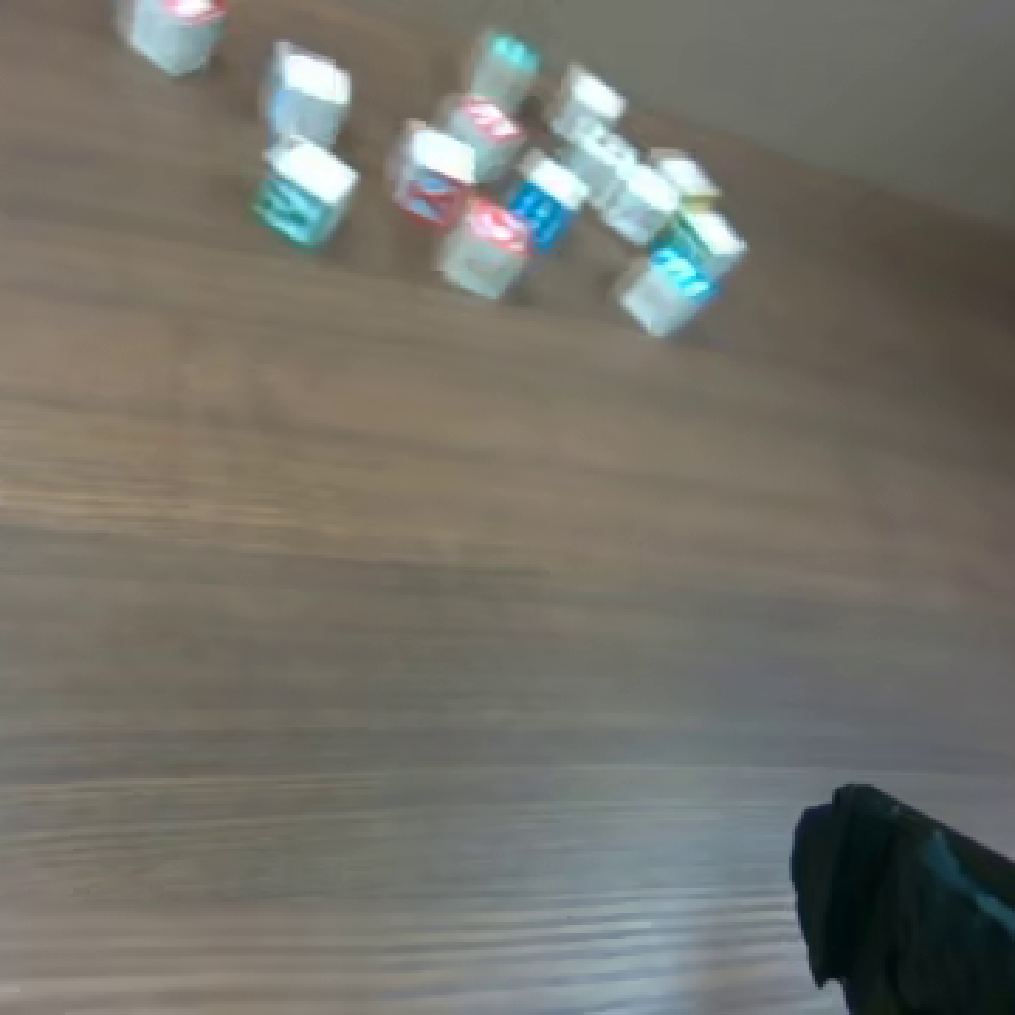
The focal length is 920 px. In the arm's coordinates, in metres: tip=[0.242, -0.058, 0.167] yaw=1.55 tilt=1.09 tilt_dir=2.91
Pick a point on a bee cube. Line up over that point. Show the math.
Bee cube: pixel (176, 52)
Going straight down, the gripper lands at: (101, 1000)
Gap right in the picture: about -0.038 m, after correcting for the viewing angle (in raw pixels, the point is right of the landing spot)
Gap up in the picture: about 0.407 m
Picture right, in the arm's axes = (cos(yaw), sin(yaw)) = (cos(1.55), sin(1.55)) = (0.021, 1.000)
Picture up, in the arm's axes = (-sin(yaw), cos(yaw)) = (-1.000, 0.021)
Move = gap right * picture right + gap up * picture up = -0.038 * (0.021, 1.000) + 0.407 * (-1.000, 0.021) = (-0.408, -0.029) m
Target = tip + move = (0.242, -0.058) + (-0.408, -0.029) = (-0.166, -0.087) m
Distance to move = sqrt((-0.408)^2 + (-0.029)^2) = 0.409 m
Lined up before moving (within 0.02 m)? 0.409 >= 0.02, so no
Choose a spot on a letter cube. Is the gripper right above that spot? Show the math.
Letter cube: pixel (432, 159)
Going straight down, the gripper lands at: (101, 1000)
Gap right in the picture: about 0.089 m
Gap up in the picture: about 0.366 m
Picture right, in the arm's axes = (cos(yaw), sin(yaw)) = (cos(1.55), sin(1.55)) = (0.021, 1.000)
Picture up, in the arm's axes = (-sin(yaw), cos(yaw)) = (-1.000, 0.021)
Move = gap right * picture right + gap up * picture up = 0.089 * (0.021, 1.000) + 0.366 * (-1.000, 0.021) = (-0.364, 0.097) m
Target = tip + move = (0.242, -0.058) + (-0.364, 0.097) = (-0.122, 0.039) m
Distance to move = sqrt((-0.364)^2 + 0.097^2) = 0.377 m
Lined up (within 0.02 m)? 0.377 >= 0.02, so no
